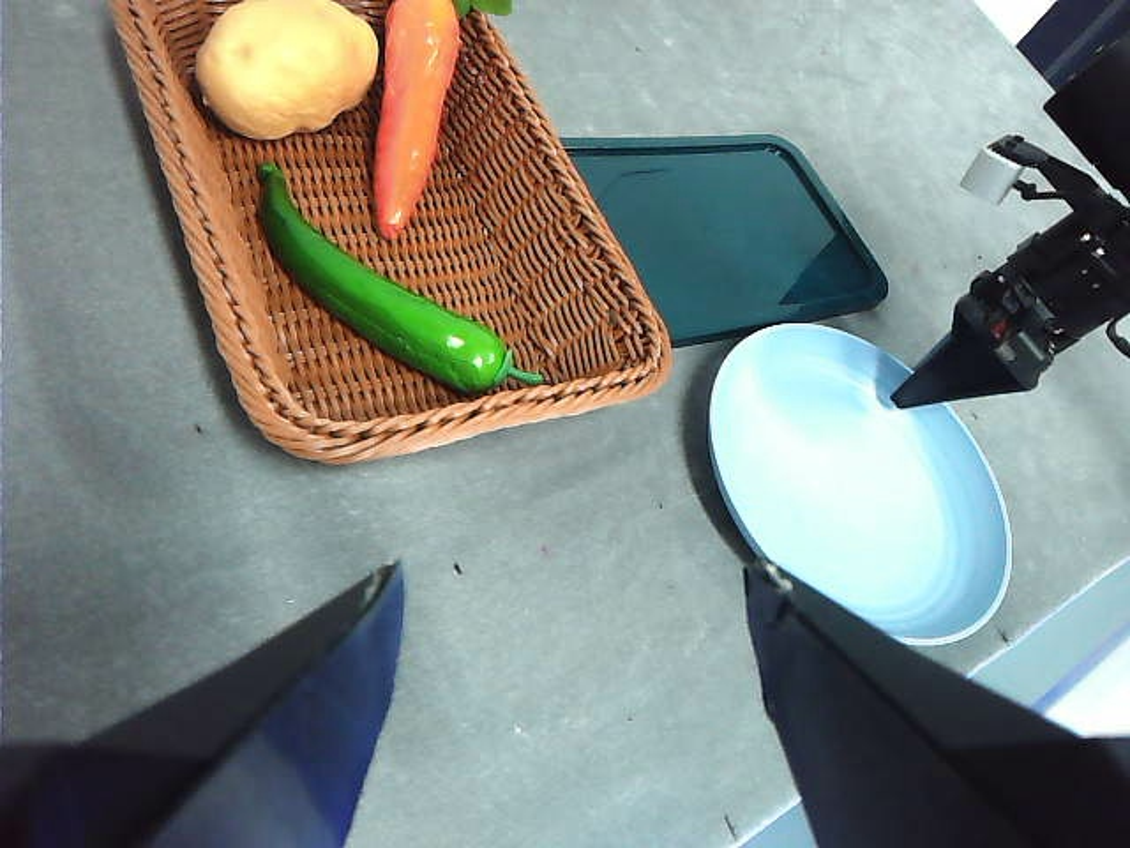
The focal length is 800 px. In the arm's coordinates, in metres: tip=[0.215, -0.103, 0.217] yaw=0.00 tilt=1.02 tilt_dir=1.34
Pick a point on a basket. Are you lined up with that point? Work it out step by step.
Basket: at (581, 382)
Going straight down, the gripper lands at: (378, 814)
Offset right in the picture ≈ 0.052 m
Offset up in the picture ≈ 0.158 m
Picture right, in the arm's axes = (cos(yaw), sin(yaw)) = (cos(0.00), sin(0.00)) = (1.000, 0.000)
Picture up, in the arm's axes = (-sin(yaw), cos(yaw)) = (0.000, 1.000)
Move = offset right × picture right + offset up × picture up = 0.052 × (1.000, 0.000) + 0.158 × (0.000, 1.000) = (0.052, 0.158) m
New position = tip + move = (0.215, -0.103) + (0.052, 0.158) = (0.267, 0.055) m
Length of the move = √(0.052² + 0.158²) = 0.166 m
Lined up (within 0.02 m)? 0.166 ≥ 0.02, so no
